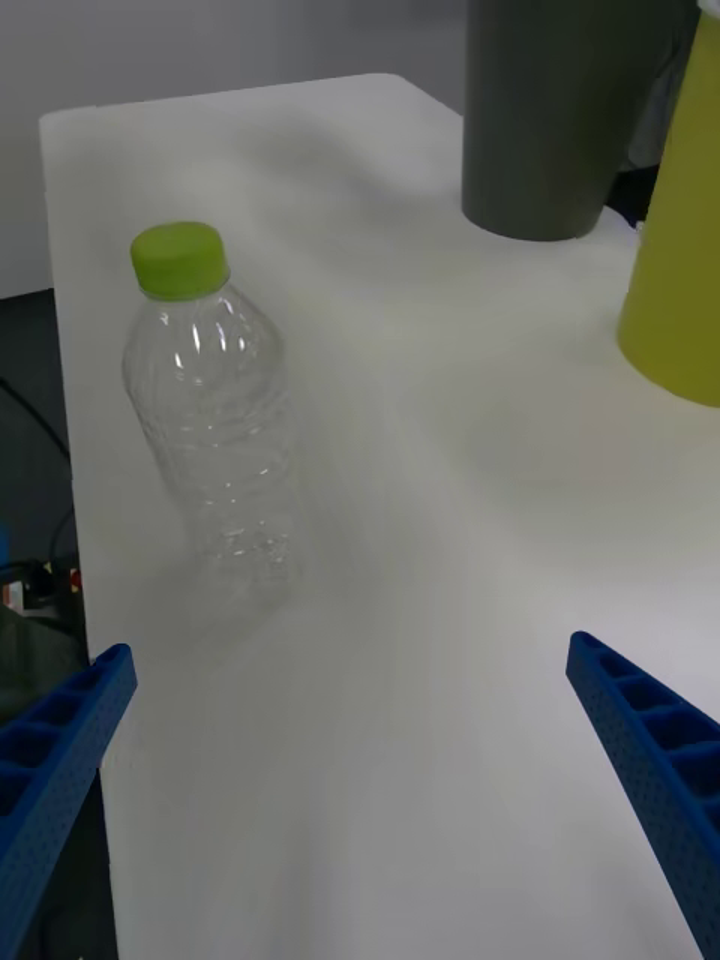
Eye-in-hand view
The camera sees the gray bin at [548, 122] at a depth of 20.9 in.
